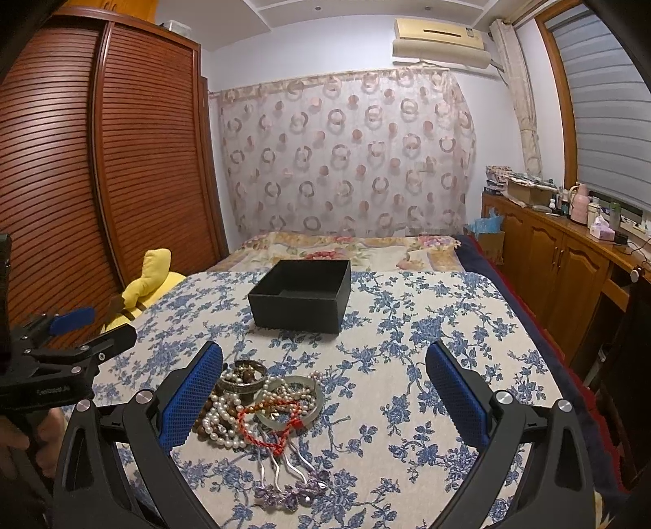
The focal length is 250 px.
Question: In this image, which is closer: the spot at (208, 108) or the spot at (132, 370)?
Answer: The spot at (132, 370)

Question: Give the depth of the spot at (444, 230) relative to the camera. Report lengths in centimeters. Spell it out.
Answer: Two hundred seven centimetres

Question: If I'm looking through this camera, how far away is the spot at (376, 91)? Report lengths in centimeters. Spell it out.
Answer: One hundred sixty-eight centimetres

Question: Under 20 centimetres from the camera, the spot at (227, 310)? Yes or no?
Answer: No

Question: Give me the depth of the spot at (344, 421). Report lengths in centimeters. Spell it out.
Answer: Twenty-one centimetres

